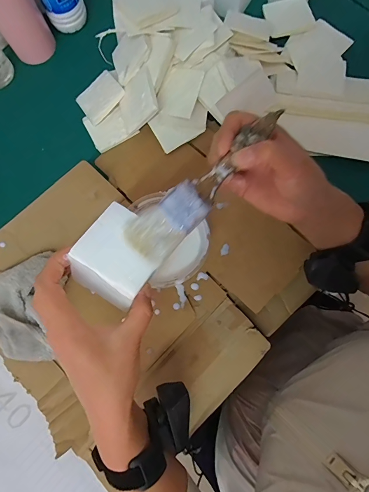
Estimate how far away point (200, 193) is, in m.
0.266
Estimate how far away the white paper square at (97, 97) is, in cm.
47.4
